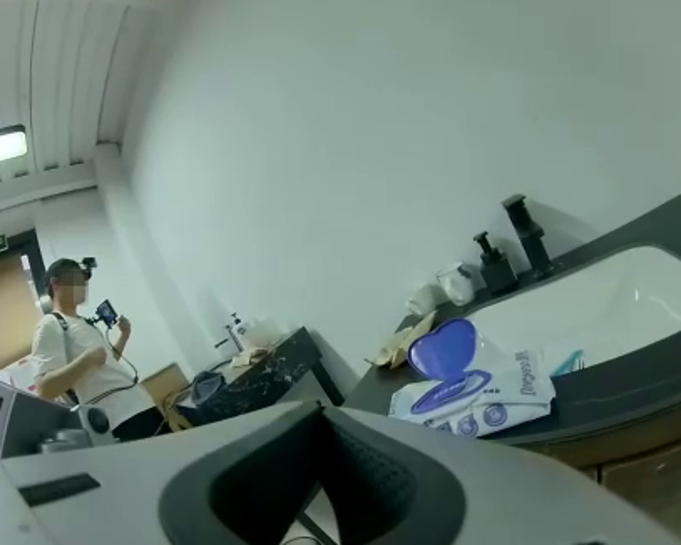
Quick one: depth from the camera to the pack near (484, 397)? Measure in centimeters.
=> 23.5 cm
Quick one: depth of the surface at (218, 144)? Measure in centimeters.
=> 96.5 cm
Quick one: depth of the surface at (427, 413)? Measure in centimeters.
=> 27.2 cm
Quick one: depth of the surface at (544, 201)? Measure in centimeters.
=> 48.7 cm
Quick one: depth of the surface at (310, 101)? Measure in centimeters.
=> 70.5 cm
